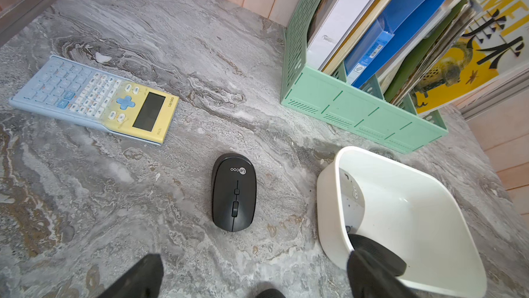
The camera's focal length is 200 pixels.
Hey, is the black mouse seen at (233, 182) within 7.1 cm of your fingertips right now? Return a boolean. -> False
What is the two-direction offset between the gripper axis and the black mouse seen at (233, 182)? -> 2.6 cm left, then 5.9 cm down
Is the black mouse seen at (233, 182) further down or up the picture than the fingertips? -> Up
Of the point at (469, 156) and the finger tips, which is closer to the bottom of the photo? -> The finger tips
